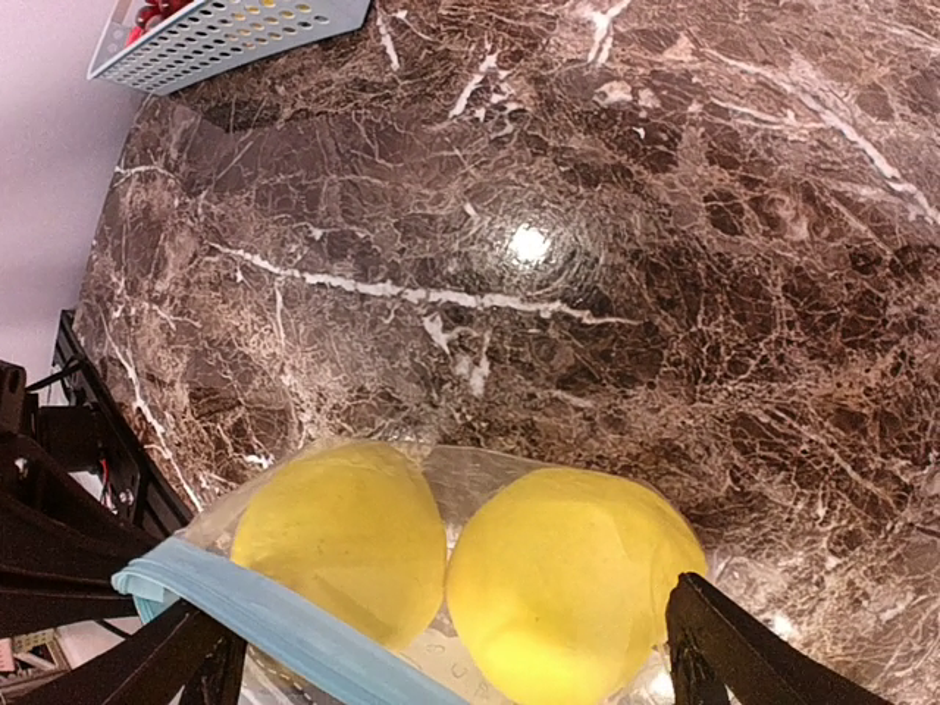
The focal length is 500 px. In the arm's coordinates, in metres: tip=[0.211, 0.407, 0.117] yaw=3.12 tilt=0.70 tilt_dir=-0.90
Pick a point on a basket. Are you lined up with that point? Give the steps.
Basket: at (210, 37)
Where the gripper would land if lowered vertically: (458, 609)
Error right in the picture ≈ -0.219 m
Error up in the picture ≈ 0.278 m
Picture right, in the arm's axes = (cos(yaw), sin(yaw)) = (cos(3.12), sin(3.12)) = (-1.000, 0.022)
Picture up, in the arm's axes = (-sin(yaw), cos(yaw)) = (-0.022, -1.000)
Move = error right * picture right + error up * picture up = -0.219 * (-1.000, 0.022) + 0.278 * (-0.022, -1.000) = (0.213, -0.283) m
Goal = tip + move = (0.211, 0.407) + (0.213, -0.283) = (0.424, 0.124) m
Distance to move = sqrt(0.213^2 + (-0.283)^2) = 0.354 m
Lined up (within 0.02 m)? 0.354 >= 0.02, so no
